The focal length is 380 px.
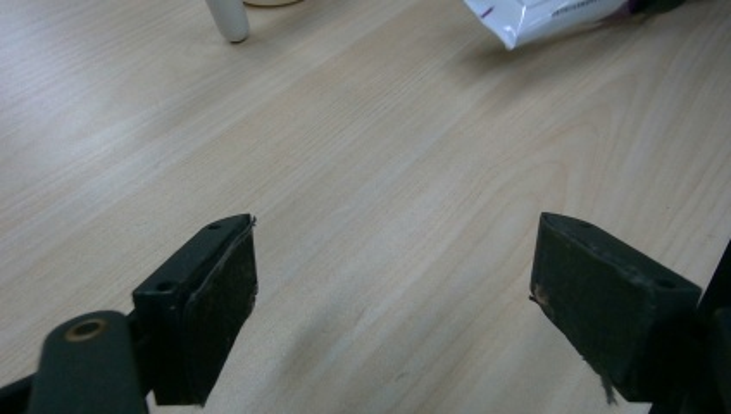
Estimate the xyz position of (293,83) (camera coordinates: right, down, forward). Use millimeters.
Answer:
(-38, -65, 196)

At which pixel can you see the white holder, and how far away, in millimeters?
[228, 19], 204 millimeters

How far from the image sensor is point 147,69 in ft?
0.68

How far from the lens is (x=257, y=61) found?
0.680ft

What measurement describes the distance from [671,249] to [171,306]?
0.535 feet

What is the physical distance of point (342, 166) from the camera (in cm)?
16.4

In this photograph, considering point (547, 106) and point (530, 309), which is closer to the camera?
point (530, 309)

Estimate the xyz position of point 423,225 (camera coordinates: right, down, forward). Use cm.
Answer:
(2.2, 0.7, 14.6)

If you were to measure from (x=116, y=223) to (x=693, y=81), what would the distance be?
0.907 ft

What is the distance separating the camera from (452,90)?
188 millimetres

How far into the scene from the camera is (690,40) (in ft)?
0.67

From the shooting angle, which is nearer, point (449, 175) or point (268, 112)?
point (449, 175)

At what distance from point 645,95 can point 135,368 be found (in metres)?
0.23

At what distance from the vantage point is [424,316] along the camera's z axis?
12.7 cm

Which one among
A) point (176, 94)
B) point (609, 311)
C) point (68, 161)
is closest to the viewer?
point (609, 311)

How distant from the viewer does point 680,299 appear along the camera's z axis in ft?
0.20

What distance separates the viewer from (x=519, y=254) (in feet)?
0.45

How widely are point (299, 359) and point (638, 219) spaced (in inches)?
5.39
